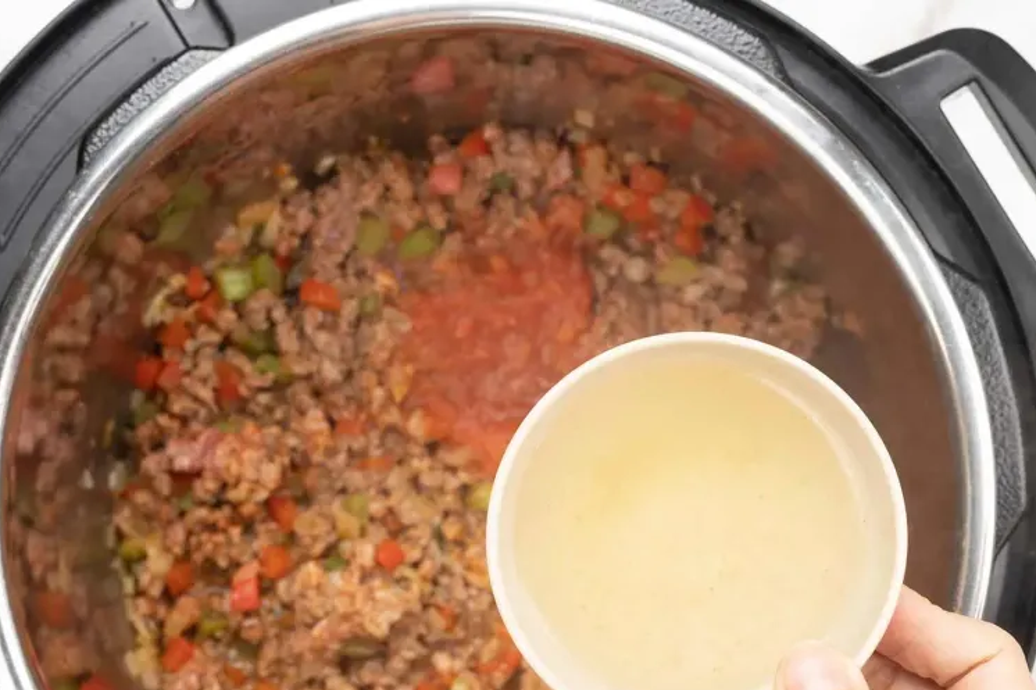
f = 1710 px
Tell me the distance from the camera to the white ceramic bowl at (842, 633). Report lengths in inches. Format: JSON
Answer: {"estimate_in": 13.6}
